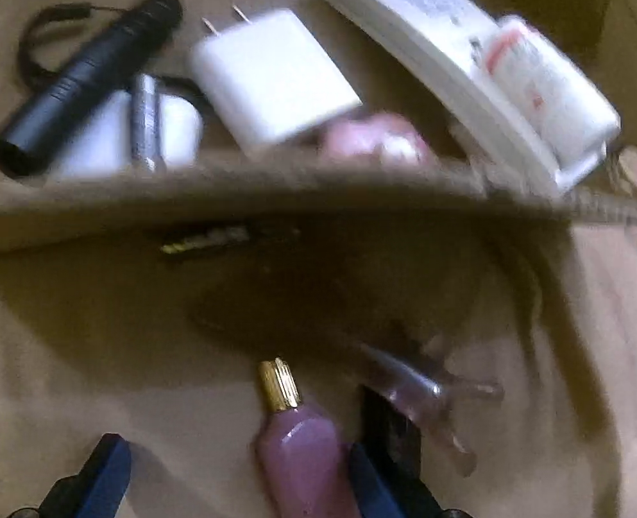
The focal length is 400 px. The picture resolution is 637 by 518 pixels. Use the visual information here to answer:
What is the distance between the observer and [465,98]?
0.413ft

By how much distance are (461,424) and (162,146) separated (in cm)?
13.3

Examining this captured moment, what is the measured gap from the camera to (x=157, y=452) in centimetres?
9.8

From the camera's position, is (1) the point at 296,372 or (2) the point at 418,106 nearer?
(1) the point at 296,372

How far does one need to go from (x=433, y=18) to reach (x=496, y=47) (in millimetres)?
25

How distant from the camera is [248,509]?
100 mm

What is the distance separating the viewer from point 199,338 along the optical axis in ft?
0.363

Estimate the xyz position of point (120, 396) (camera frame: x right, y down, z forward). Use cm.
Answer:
(-5.7, 3.9, 9.9)

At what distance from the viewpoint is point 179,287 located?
0.113 meters

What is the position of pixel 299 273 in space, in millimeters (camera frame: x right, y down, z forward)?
(-6, 5, 124)

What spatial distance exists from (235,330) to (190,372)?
0.72 inches

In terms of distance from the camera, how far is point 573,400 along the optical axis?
0.145m

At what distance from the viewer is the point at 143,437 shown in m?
0.098

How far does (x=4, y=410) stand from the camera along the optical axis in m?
0.087

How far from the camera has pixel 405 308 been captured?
0.430 feet

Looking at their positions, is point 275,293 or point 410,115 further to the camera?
point 410,115

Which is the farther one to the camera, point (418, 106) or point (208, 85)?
point (418, 106)

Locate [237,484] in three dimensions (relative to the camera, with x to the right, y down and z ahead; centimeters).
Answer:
(-2.2, 6.6, 10.1)

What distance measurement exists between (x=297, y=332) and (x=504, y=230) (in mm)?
98

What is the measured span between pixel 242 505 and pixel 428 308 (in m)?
0.089

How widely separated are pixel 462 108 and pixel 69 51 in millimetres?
143
